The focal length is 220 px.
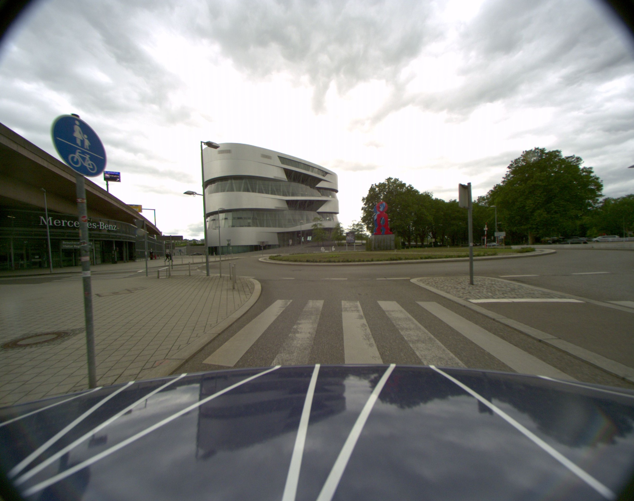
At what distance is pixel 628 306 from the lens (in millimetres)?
5150

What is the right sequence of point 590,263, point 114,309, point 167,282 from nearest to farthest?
point 114,309 < point 167,282 < point 590,263

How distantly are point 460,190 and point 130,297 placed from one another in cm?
1234

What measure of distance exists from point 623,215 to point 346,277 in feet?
359

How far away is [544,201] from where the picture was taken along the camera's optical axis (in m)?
47.0

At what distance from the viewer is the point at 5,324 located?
5338 mm

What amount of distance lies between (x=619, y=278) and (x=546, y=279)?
99.3 inches

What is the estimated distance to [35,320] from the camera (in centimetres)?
556

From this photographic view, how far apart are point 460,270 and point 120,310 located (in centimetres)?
1471

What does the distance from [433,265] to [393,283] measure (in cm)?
741

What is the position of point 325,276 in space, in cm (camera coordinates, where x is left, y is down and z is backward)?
(-43, 134, -1251)

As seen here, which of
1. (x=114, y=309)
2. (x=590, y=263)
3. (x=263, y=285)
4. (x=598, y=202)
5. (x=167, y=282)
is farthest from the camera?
(x=598, y=202)

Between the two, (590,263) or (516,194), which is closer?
(590,263)

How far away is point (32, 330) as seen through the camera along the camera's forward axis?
4.92 m

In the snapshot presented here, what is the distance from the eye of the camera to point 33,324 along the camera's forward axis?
531 centimetres

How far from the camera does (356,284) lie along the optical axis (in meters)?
9.72

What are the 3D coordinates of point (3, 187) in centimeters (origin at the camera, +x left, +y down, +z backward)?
(3105, -647, -2195)

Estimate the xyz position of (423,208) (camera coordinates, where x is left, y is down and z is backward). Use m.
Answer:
(-34.78, -14.76, -73.63)

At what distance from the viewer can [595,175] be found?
44353mm

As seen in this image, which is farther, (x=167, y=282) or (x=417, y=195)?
(x=417, y=195)

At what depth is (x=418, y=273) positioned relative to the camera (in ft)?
39.0

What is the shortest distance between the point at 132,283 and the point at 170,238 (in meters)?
10.6

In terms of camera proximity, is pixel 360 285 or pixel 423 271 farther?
pixel 423 271
